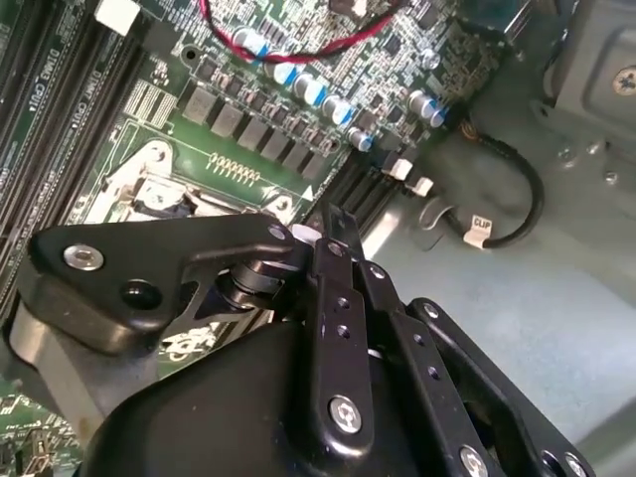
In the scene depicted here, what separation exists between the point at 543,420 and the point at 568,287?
78mm

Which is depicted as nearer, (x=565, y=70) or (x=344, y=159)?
(x=565, y=70)

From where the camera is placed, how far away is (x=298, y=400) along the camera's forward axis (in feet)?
0.216

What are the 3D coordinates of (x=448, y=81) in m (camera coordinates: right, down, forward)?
(0.057, -0.068, 0.170)

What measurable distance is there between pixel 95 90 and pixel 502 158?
156 millimetres

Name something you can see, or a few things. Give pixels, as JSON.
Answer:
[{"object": "red cable", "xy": [340, 45]}, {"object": "black cable", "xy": [538, 198]}]

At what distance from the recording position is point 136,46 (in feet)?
0.345

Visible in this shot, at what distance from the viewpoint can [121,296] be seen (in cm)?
6.7

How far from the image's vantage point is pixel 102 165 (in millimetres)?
121

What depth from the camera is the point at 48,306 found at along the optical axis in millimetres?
64

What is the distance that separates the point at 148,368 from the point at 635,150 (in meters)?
0.151

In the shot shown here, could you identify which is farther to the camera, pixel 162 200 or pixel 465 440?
pixel 162 200

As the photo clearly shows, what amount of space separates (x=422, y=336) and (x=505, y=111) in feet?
0.420

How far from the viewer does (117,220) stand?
134 mm

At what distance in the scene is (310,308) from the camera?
0.089 m

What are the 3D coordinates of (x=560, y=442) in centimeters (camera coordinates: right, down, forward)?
(5.2, 4.4, 8.4)

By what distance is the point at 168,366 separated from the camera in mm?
191

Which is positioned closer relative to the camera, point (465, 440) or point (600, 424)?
point (465, 440)
